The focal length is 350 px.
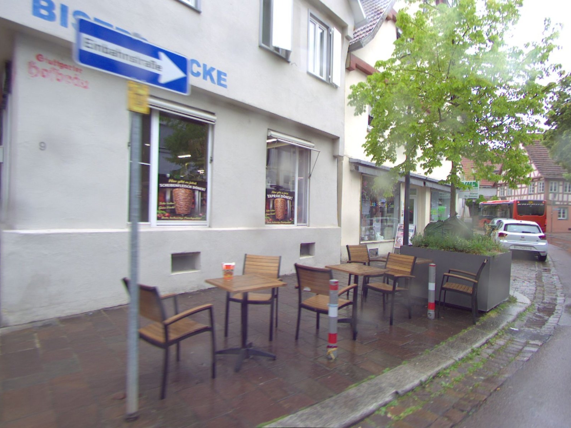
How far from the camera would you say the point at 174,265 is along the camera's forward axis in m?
6.09

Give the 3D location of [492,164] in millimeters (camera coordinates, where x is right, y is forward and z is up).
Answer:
(3951, 6580, 909)

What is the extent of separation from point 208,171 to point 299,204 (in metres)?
2.77

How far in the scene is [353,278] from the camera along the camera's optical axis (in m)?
10.9

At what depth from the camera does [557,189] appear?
117 ft

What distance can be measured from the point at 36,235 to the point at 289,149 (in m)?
5.82

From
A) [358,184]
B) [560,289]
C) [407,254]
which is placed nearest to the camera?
[407,254]

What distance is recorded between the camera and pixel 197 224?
21.1 ft

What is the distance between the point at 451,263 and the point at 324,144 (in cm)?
472

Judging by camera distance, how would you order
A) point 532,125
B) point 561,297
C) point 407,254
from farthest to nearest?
point 561,297 → point 532,125 → point 407,254

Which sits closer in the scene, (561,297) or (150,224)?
(150,224)

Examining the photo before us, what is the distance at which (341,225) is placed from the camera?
10.5 metres

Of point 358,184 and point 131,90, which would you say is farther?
point 358,184

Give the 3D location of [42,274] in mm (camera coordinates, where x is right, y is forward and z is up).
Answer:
(-3070, 4540, -730)

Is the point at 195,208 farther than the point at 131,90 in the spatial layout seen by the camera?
Yes

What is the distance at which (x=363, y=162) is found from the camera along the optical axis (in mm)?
10931

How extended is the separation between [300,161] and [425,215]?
880 centimetres

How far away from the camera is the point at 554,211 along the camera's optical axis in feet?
118

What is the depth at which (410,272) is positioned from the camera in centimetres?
521

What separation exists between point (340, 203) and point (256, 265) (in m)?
6.30

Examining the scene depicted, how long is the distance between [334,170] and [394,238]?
4.37m

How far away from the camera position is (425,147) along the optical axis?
5.67 m

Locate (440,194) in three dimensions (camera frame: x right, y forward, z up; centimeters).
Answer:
(793, 1773, 98)
